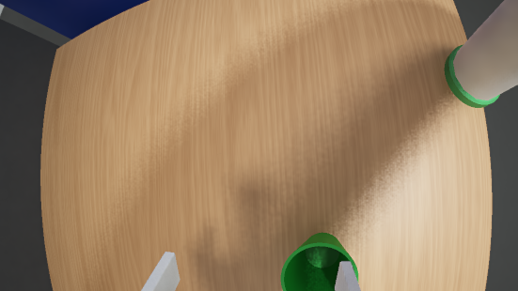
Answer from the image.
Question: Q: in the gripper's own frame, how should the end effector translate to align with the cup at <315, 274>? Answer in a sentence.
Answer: 2.2 inches to the right and 4.0 inches down should do it.

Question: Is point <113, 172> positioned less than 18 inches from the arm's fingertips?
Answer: Yes.

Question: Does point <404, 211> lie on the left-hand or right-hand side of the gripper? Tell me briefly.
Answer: Should be right.

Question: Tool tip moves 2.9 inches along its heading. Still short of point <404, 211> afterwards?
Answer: Yes.

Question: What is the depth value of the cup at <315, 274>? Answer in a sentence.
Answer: I'd estimate 11.5 inches.

